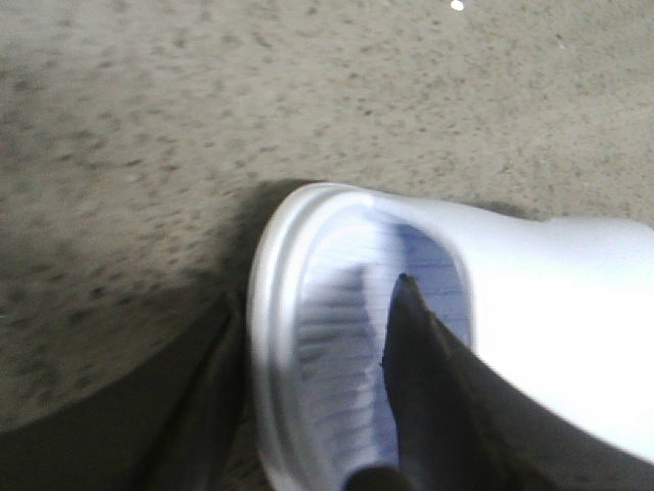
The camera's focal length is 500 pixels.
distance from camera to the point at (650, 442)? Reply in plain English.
The depth is 14.2 centimetres.
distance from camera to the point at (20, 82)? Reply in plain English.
The depth is 10.8 centimetres.
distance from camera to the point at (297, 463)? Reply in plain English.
The depth is 11.4 centimetres.
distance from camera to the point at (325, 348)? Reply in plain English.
The depth is 12.7 centimetres.
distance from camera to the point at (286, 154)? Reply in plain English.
The depth is 14.4 centimetres.
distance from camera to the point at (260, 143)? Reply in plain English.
The depth is 14.0 centimetres.
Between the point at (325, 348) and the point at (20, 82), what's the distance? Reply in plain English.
I'd say 9.2 centimetres.
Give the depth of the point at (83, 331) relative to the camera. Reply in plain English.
Its depth is about 10.9 centimetres.
